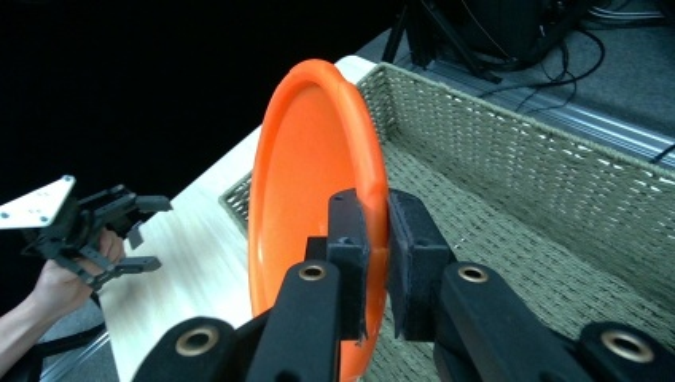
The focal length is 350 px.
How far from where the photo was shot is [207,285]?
0.480 m

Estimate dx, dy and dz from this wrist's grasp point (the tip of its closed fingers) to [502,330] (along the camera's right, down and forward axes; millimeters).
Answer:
(17, 15, -59)

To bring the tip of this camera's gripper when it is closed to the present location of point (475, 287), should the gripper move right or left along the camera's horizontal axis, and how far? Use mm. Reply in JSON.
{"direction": "right", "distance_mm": 17}

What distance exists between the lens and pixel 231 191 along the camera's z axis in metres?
0.393

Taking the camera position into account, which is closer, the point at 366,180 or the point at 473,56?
the point at 366,180

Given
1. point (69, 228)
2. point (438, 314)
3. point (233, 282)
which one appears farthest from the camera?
point (233, 282)

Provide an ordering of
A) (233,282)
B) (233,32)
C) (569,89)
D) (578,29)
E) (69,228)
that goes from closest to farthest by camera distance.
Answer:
(69,228) → (233,282) → (233,32) → (569,89) → (578,29)

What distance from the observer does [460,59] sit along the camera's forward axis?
1429mm

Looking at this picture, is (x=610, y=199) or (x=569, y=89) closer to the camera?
(x=610, y=199)

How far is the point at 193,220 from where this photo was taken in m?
0.565

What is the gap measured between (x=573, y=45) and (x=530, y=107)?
36.7 centimetres

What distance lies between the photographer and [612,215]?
304mm

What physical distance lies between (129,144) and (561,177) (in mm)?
1120

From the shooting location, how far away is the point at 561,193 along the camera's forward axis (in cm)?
33.4

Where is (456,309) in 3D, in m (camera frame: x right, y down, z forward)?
(0.021, 0.021, 0.062)

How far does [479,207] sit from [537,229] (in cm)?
6.2

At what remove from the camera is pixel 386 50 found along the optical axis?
1.446 m

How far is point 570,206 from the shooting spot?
33.5 cm

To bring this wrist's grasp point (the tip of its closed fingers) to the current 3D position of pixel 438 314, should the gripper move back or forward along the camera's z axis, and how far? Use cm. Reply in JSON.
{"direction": "back", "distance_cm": 4.1}

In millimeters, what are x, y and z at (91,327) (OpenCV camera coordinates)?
(-1038, 576, 1451)

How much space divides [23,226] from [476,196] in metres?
0.488

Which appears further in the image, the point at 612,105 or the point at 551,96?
the point at 551,96

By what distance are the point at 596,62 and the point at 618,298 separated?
1.336 m

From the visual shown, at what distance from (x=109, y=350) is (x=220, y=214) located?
1.238m

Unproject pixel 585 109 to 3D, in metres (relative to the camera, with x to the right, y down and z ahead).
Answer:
(0.850, -0.281, 1.176)

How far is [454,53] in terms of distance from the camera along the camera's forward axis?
4.641ft

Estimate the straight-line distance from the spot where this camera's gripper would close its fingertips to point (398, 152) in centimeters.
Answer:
38.5
